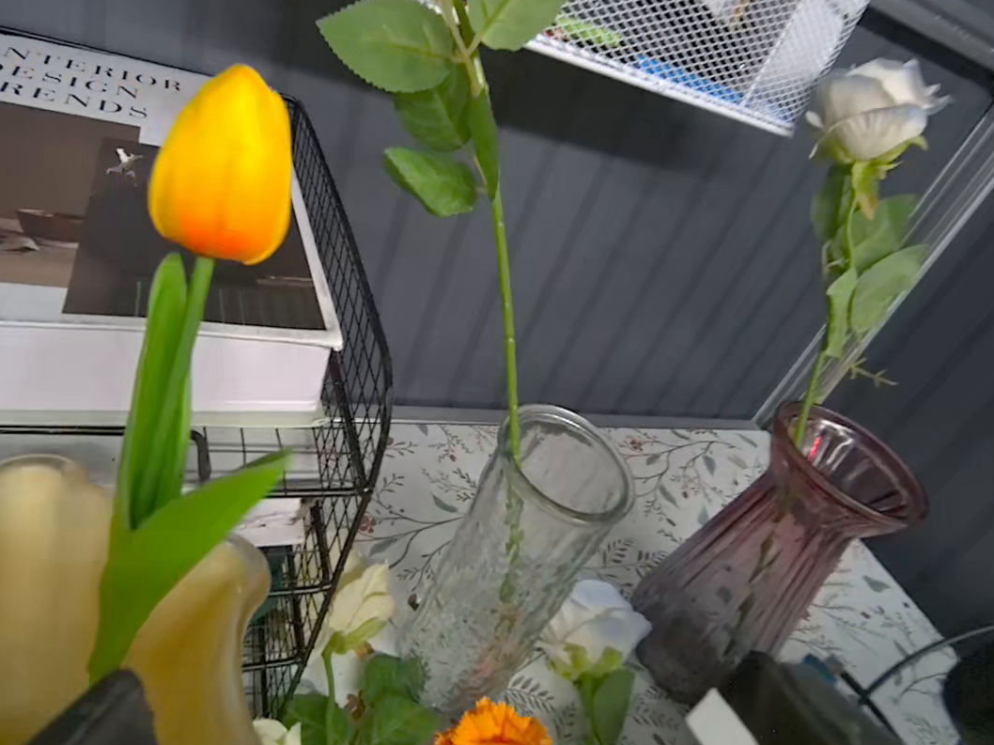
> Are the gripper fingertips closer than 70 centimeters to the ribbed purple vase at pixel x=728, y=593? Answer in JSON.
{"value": true}
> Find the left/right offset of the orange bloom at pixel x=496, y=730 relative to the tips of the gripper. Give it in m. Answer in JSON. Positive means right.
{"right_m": 0.028}
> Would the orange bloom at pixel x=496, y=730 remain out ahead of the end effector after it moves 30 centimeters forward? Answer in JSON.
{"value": false}
